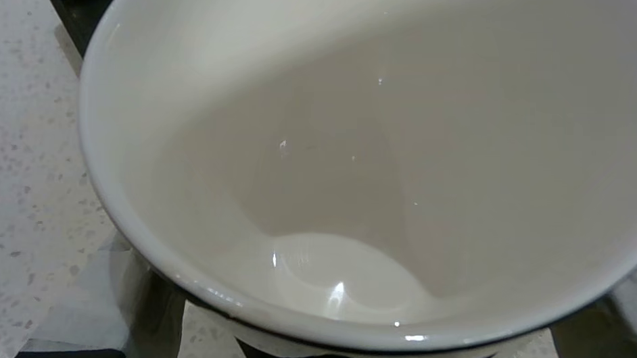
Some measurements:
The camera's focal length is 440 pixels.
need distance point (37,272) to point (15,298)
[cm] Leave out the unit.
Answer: 1.2
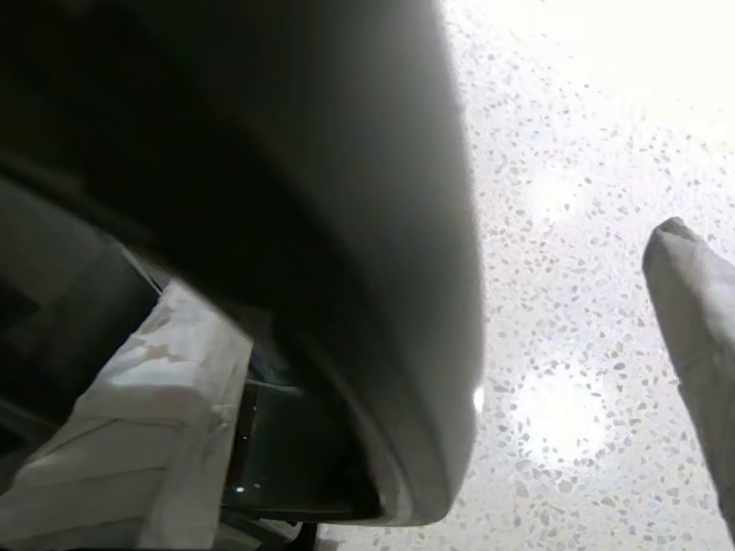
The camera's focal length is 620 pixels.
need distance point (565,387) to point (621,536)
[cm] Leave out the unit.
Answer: 5.8
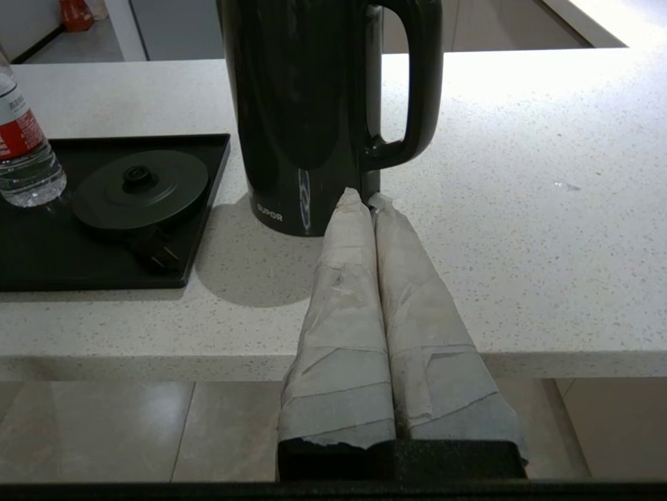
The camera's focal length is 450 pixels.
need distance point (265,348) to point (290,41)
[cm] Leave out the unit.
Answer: 22.6
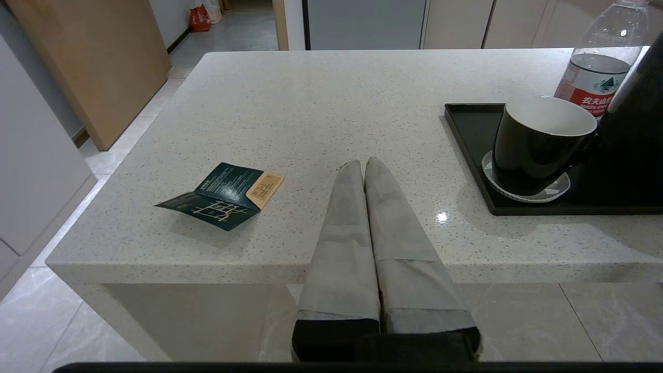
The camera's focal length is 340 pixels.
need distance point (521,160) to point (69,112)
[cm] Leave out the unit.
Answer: 223.3
